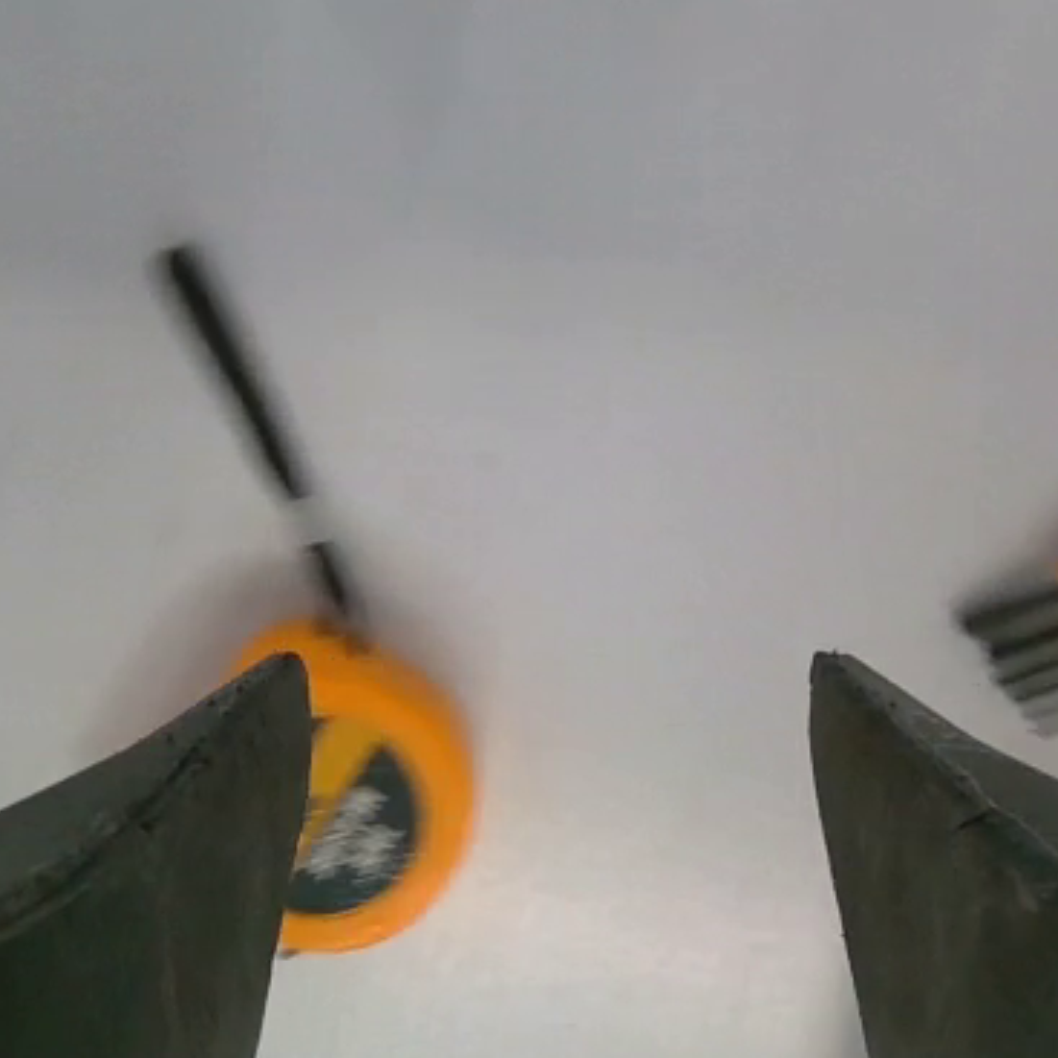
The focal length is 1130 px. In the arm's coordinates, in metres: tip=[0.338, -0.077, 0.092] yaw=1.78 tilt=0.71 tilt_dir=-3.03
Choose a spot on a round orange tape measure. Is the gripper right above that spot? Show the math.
Round orange tape measure: pixel (387, 820)
Going straight down, the gripper lands at: (529, 573)
Error right in the image ≈ -0.029 m
Error up in the image ≈ -0.044 m
Image right, in the arm's axes = (cos(yaw), sin(yaw)) = (cos(1.78), sin(1.78)) = (-0.208, 0.978)
Image up, in the arm's axes = (-sin(yaw), cos(yaw)) = (-0.978, -0.208)
Move = error right × image right + error up × image up = -0.029 × (-0.208, 0.978) + (-0.044) × (-0.978, -0.208) = (0.049, -0.019) m
New position = tip + move = (0.338, -0.077) + (0.049, -0.019) = (0.387, -0.096) m
Distance to move = √(0.049² + (-0.019)²) = 0.053 m
Lined up (within 0.02 m)? 0.053 ≥ 0.02, so no
